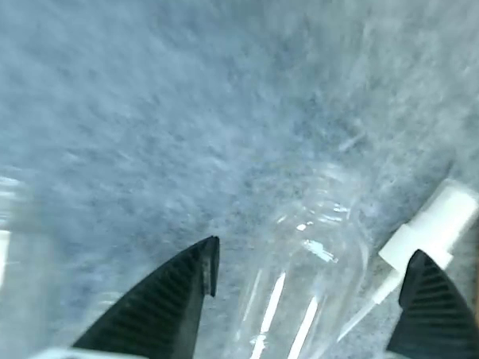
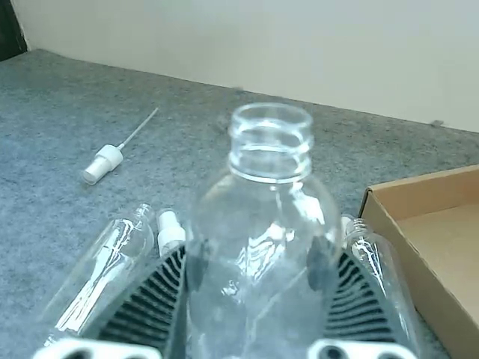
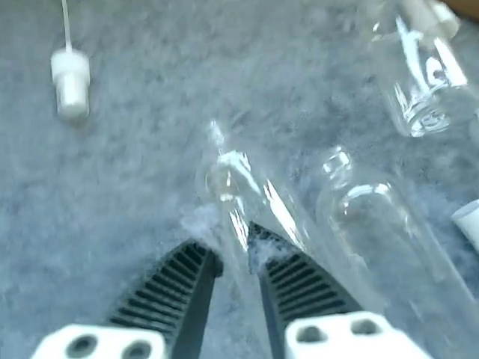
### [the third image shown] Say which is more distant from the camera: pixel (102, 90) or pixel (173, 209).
pixel (102, 90)

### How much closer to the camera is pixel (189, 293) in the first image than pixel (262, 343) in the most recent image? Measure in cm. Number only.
5.1

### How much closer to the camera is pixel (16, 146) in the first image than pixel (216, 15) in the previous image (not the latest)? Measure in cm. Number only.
31.5

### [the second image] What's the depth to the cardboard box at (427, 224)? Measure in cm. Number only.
28.0

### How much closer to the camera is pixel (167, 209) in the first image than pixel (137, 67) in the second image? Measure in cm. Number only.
42.1

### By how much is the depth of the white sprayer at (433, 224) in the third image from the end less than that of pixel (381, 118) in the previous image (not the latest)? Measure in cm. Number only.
29.4

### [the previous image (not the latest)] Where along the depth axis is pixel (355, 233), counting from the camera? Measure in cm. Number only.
24.1

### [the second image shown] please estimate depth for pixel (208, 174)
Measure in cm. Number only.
34.4

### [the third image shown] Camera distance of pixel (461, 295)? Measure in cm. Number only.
15.4

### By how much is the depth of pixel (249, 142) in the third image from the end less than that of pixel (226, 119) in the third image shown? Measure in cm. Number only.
6.2

